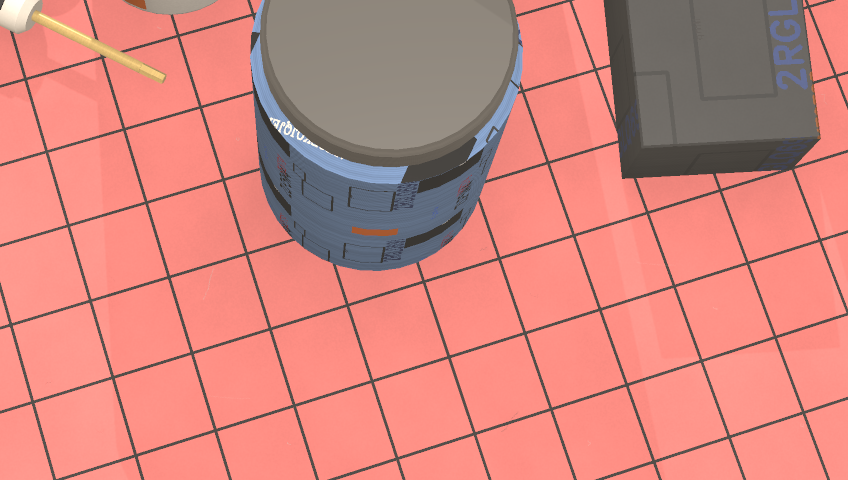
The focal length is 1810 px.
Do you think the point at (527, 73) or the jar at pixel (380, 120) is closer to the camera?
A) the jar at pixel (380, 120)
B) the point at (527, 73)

A)

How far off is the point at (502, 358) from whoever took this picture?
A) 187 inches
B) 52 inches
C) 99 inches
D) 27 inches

D)

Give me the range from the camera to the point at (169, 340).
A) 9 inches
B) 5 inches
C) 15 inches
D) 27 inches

D)

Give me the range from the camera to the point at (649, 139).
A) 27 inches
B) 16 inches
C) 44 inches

A)

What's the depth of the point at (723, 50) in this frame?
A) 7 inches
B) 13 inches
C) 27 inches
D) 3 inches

C)

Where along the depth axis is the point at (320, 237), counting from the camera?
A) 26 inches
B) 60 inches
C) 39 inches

A)

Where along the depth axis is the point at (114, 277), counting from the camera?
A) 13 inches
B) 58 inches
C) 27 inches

C)

